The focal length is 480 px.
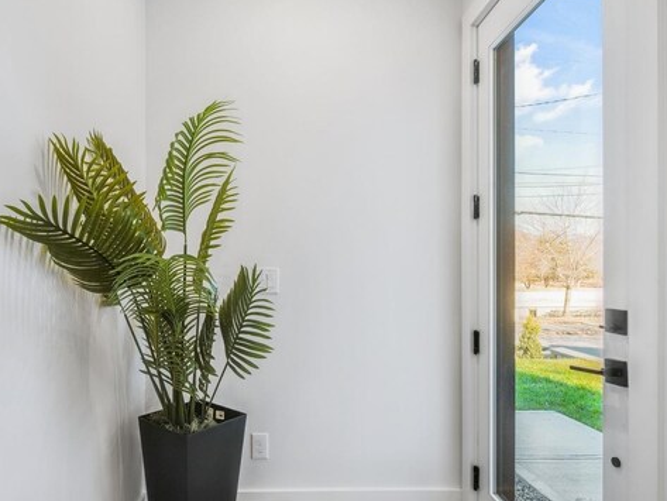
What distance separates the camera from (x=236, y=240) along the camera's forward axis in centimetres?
217

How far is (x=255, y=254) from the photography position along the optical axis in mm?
2183

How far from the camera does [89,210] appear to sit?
125 cm

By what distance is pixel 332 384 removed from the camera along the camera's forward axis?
2207mm

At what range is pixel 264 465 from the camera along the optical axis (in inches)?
85.0

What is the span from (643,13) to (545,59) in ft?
1.65

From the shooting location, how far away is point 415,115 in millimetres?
2275

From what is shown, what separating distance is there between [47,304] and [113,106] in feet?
2.79

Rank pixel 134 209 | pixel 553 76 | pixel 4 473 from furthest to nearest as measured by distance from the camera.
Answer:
pixel 553 76, pixel 134 209, pixel 4 473

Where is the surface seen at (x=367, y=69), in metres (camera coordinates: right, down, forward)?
(0.15, -0.83, 2.25)

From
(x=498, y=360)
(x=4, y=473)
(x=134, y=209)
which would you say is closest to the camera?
(x=4, y=473)

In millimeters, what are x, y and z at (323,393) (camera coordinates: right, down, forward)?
(-49, 657, 2201)

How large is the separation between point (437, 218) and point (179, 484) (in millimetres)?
1546

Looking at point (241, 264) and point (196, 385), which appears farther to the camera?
point (241, 264)

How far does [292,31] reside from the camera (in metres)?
2.22

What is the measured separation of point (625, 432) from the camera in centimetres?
125

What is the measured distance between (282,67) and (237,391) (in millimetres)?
1498

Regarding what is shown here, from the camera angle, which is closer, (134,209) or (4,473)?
(4,473)

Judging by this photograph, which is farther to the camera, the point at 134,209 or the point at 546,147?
the point at 546,147

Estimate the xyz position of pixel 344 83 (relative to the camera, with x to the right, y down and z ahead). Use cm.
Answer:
(5, -76, 224)

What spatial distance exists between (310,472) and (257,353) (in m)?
0.66

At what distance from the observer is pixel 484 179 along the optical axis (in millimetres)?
2109

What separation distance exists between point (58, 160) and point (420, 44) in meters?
1.68
